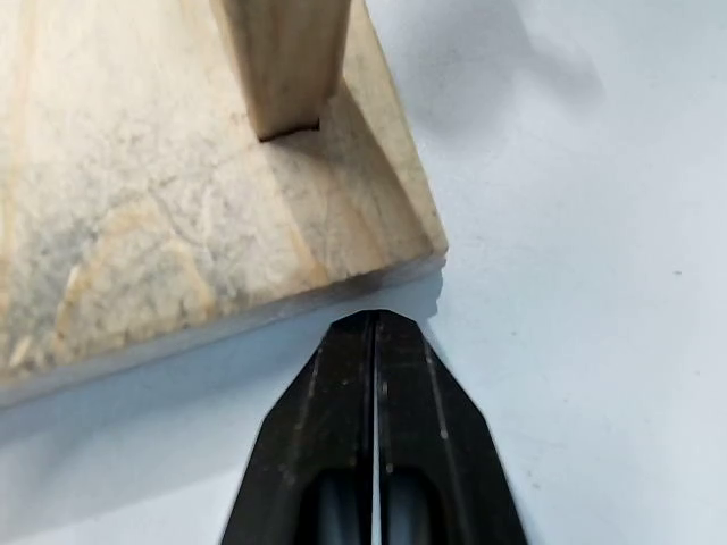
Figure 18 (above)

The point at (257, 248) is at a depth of 3.0 inches.
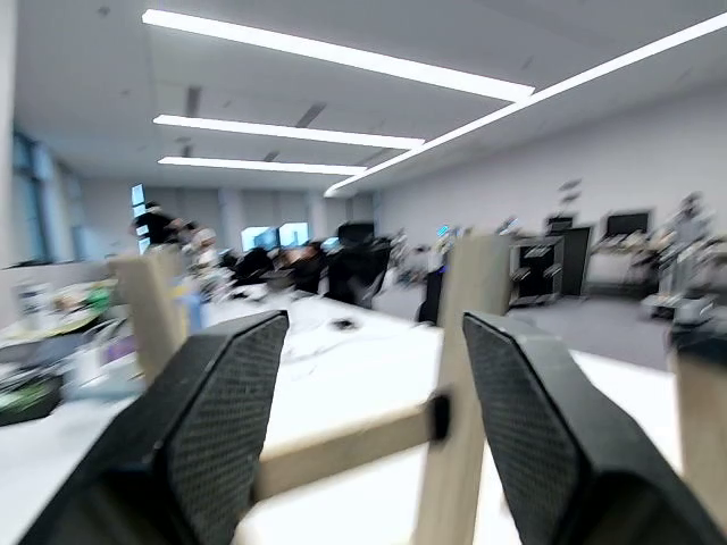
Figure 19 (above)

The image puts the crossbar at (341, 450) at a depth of 6.7 inches.
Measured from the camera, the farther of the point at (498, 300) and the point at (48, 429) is the point at (48, 429).
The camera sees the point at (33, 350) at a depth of 35.6 inches.
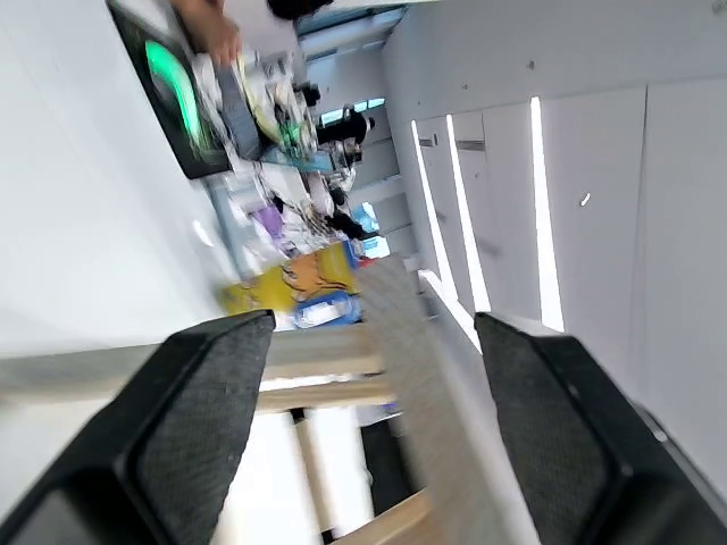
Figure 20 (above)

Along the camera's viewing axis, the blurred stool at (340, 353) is 5.4 inches out.
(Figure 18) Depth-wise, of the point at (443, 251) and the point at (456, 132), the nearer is the point at (443, 251).
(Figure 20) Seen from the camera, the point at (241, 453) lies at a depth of 3.3 inches.
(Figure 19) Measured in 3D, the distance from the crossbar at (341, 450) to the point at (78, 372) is 26.6 inches.
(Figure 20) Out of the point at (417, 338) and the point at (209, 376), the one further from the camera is the point at (417, 338).
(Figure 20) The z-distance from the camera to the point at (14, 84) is 10.2 inches.
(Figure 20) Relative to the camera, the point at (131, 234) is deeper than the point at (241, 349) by 10.7 inches.
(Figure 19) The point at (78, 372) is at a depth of 24.1 inches.
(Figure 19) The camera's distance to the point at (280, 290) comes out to 30.6 inches.
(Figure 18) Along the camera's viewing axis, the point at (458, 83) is 4.4 inches out.
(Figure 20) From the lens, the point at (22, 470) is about 7.3 inches away.
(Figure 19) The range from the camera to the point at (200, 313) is 20.0 inches.
